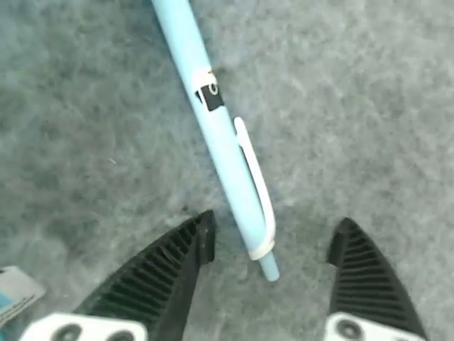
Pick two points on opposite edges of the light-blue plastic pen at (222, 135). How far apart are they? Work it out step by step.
True size ≈ 1.6 cm
Edge pixels: (206, 142), (245, 127)
Apparent size = √((245 − 206)² + (142 − 127)²) = 42 px
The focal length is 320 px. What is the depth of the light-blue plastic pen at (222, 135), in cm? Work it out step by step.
Depth = focal length × true size / apparent size = 320 × 1.6 / 42 = 12.2 cm
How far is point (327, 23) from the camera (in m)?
0.129
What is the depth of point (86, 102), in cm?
11.8
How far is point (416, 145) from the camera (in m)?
0.138
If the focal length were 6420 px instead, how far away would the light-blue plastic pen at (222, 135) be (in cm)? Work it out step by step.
Depth = focal length × true size / apparent size = 6420 × 1.6 / 42 = 244.6 cm
